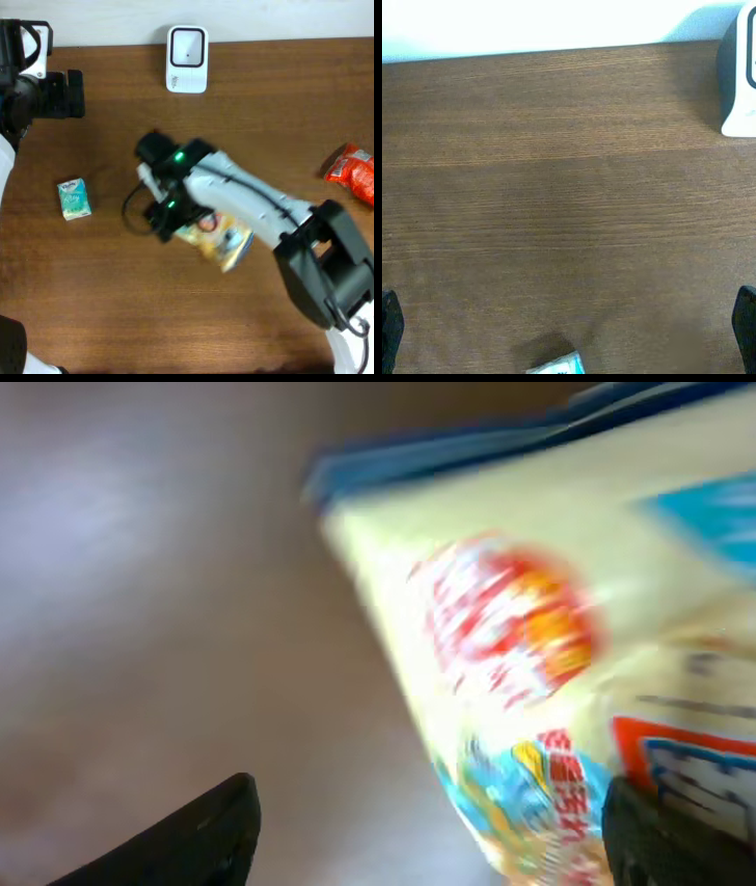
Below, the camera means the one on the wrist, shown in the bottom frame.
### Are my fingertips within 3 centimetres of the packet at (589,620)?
no

